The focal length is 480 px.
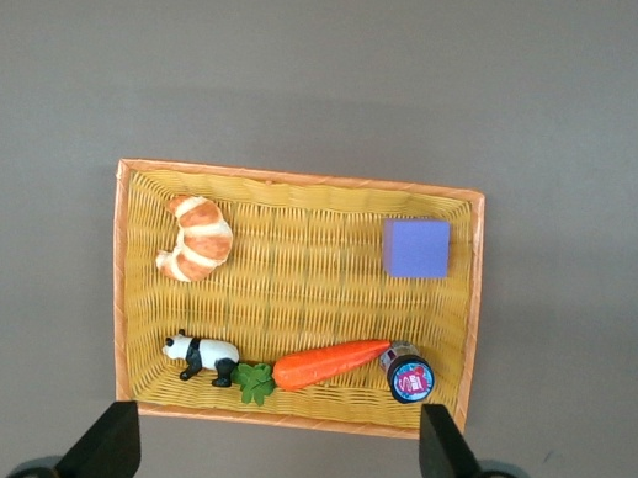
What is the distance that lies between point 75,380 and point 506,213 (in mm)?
571

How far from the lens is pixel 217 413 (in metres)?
0.528

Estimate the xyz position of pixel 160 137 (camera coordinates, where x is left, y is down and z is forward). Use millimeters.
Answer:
(188, -120, 563)

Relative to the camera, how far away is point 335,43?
1.831 feet

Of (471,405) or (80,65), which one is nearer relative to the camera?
(80,65)

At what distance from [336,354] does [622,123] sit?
0.434 m

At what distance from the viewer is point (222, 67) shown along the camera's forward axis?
0.558 meters

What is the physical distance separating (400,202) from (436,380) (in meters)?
0.217

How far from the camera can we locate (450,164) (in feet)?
1.877

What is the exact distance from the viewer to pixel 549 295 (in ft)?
1.927

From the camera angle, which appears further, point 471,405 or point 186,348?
point 471,405

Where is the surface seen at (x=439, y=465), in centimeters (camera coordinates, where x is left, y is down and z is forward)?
(-3.2, 6.0, 12.5)

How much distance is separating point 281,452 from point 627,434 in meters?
0.441

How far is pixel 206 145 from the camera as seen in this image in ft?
1.855

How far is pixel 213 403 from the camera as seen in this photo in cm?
54.2

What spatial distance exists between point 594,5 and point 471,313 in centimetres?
38.4

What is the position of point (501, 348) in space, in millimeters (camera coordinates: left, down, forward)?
(-227, 136, 592)

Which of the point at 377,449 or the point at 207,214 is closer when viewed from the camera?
the point at 207,214

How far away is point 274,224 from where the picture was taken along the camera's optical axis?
1.867 feet

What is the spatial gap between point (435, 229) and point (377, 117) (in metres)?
0.154

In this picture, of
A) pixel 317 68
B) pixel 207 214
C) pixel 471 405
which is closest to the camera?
pixel 207 214

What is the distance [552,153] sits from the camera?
573 millimetres

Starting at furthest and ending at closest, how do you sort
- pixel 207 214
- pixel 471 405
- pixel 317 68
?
pixel 471 405, pixel 317 68, pixel 207 214
